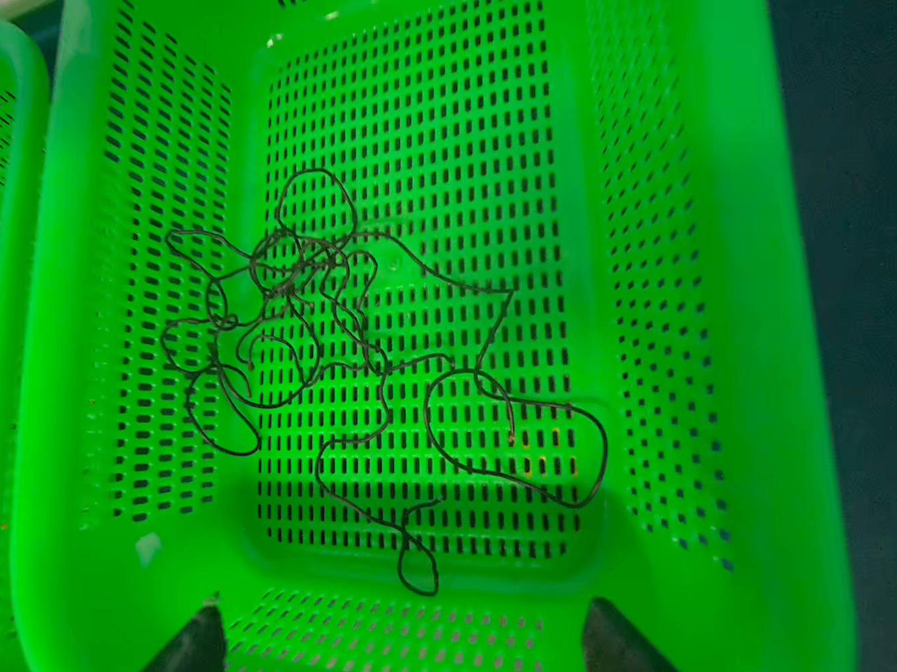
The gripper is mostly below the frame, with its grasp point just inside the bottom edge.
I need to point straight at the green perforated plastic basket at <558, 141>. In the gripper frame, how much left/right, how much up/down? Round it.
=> To center the green perforated plastic basket at <558, 141> on the tool axis, the gripper moves 8 centimetres right and 9 centimetres up.
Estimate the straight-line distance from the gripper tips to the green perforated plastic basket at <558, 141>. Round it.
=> Right now, the green perforated plastic basket at <558, 141> is 22 centimetres from the gripper tips.
